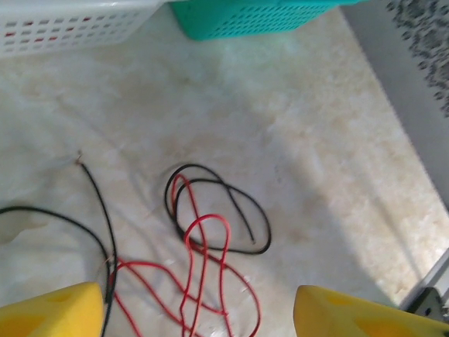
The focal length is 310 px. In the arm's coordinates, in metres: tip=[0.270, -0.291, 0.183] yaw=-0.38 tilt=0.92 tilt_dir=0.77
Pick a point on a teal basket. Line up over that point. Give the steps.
Teal basket: at (205, 19)
Going straight down, the gripper lands at: (93, 299)
Error right in the image ≈ 0.067 m
Error up in the image ≈ 0.269 m
Image right, in the arm's axes = (cos(yaw), sin(yaw)) = (cos(-0.38), sin(-0.38)) = (0.929, -0.371)
Image up, in the arm's axes = (-sin(yaw), cos(yaw)) = (0.371, 0.929)
Move = error right * image right + error up * image up = 0.067 * (0.929, -0.371) + 0.269 * (0.371, 0.929) = (0.162, 0.225) m
Goal = tip + move = (0.270, -0.291) + (0.162, 0.225) = (0.432, -0.066) m
Length of the move = sqrt(0.162^2 + 0.225^2) = 0.277 m
Already lined up (within 0.02 m)? 0.277 >= 0.02, so no
